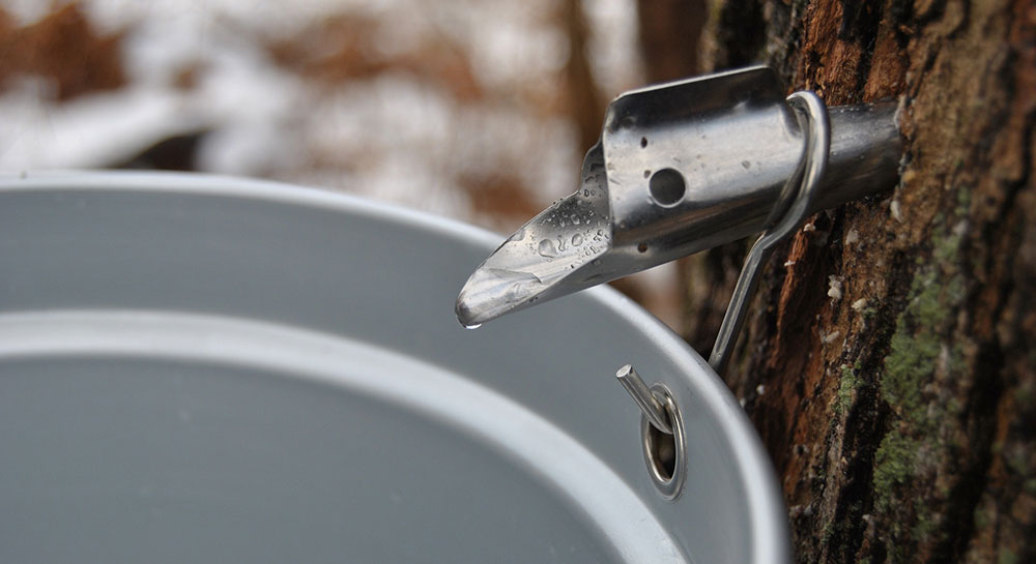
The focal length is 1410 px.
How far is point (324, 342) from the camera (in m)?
0.284
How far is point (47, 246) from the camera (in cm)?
28.6
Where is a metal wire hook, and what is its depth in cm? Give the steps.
Location: (783, 228)
Opposite edges: (717, 373), (825, 106)
Span in the image = √((825 − 717)² + (373 − 106)²) = 288 px
True span ≈ 4.5 cm
Distance from the camera = focal length × true span / span in the image = 1410 × 4.5 / 288 = 22.0 cm
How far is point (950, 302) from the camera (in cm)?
20.6
